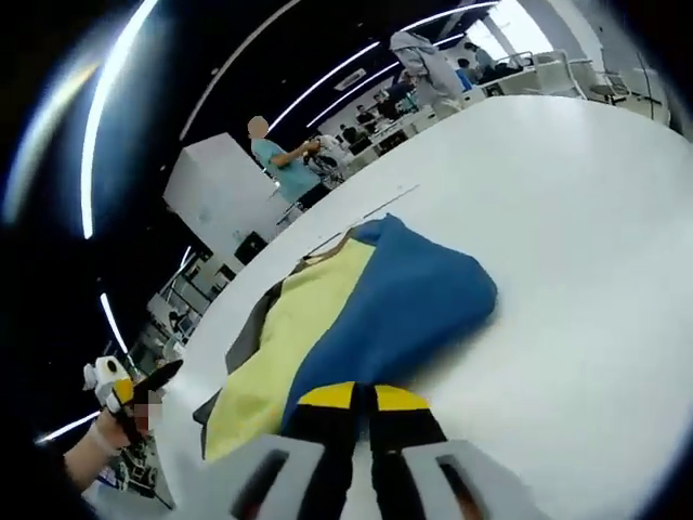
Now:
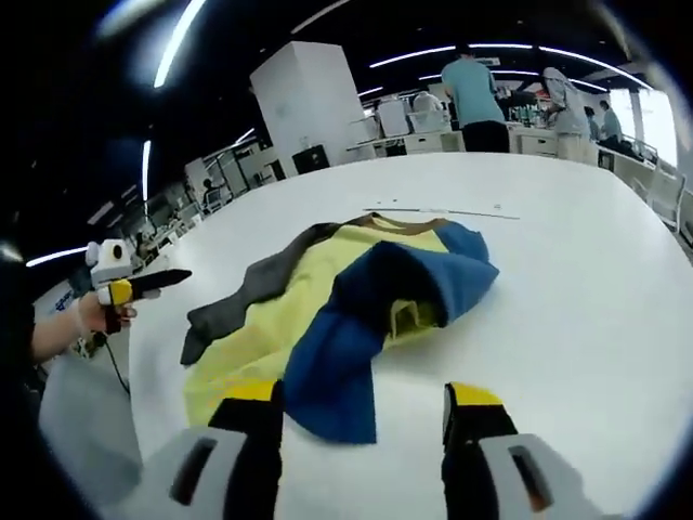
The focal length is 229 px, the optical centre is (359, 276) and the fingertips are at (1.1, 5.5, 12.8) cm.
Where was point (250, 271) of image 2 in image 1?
[228, 354]
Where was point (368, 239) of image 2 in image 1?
[307, 278]
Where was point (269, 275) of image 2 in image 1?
[241, 347]
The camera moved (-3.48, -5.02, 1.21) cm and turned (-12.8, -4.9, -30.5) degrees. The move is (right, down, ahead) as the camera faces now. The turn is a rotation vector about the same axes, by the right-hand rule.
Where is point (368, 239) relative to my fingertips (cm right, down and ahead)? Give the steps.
In image 1: (307, 278)
Lens distortion: small
With the camera's turn undone = (307, 278) rotated by (12.8, 4.9, 30.5) degrees = (345, 206)
Parallax in y = 206 − 239 = -33 px
Pixels from centre = 206 − 276 = -70 px
Depth = (focal length × move down − pixels from centre × move ahead) ÷ parallax = (229 × (-5.02) − (-70) × 1.21) ÷ (-33) = (-1149.58 − (-84.7)) ÷ (-33) = -1064.88 ÷ (-33) = 32.3 cm
Right of the camera = (x − centre x) × depth ÷ focal length = (368 − 359) × 32.3 ÷ 229 = 1.3 cm
Down from the camera = (y − centre y) × depth ÷ focal length = (239 − 276) × 32.3 ÷ 229 = -5.2 cm
Offset = (right, down, depth) − fingertips = (1.3, -5.2, 32.3) − (1.1, 5.5, 12.8) = (0.2, -10.7, 19.5) cm
If I closed now, would that point be between the fingertips? no
